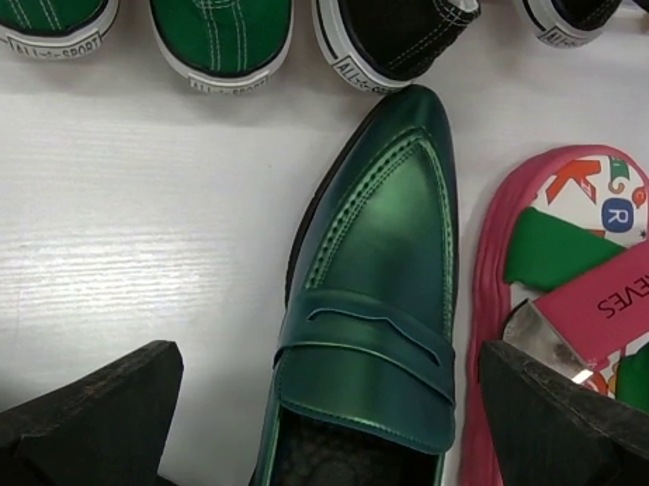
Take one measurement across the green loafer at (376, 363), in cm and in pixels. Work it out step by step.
Real size ≈ 8.6 cm
Opposite edges: (278, 342), (454, 381)
Size in the image = √((454 − 278)² + (381 − 342)²) = 180 px
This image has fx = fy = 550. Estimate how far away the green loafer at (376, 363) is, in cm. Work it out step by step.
Distance = focal length × real size ÷ size in the image = 550 × 8.6 ÷ 180 = 26.3 cm
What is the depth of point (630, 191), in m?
0.335
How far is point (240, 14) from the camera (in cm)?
22.2
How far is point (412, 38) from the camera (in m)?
0.247
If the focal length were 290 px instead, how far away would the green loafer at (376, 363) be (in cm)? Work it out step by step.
Distance = focal length × real size ÷ size in the image = 290 × 8.6 ÷ 180 = 13.9 cm
